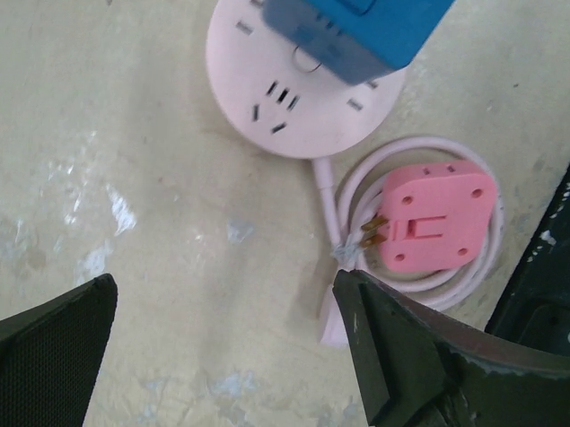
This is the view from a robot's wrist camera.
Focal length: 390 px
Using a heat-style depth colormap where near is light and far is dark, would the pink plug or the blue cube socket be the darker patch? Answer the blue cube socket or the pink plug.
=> the pink plug
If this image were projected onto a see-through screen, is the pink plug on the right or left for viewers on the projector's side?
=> right
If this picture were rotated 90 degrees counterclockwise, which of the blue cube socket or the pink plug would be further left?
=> the blue cube socket
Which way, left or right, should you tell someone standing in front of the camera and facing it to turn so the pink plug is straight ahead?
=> left
